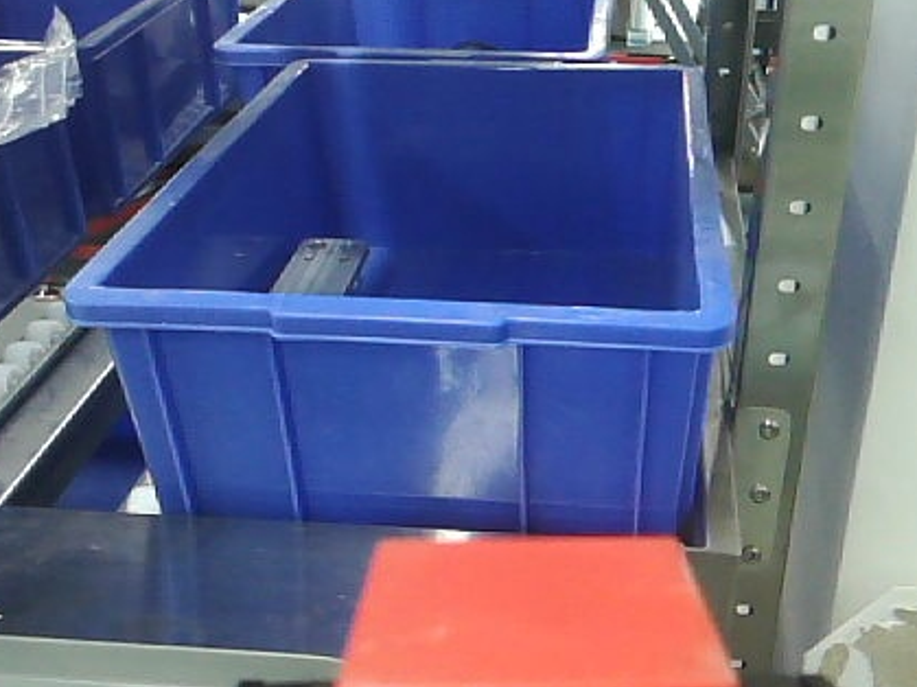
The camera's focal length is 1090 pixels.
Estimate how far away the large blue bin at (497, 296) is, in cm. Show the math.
Actual size ≈ 34.5 cm
Edge pixels: (71, 284), (731, 303)
Size in pixels = √((731 - 71)² + (303 - 284)²) = 660 px
Depth = focal length × actual size / size in pixels = 1090 × 34.5 / 660 = 57.0 cm
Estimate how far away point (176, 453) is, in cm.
62.2
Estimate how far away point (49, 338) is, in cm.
89.0
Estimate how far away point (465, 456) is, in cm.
60.9
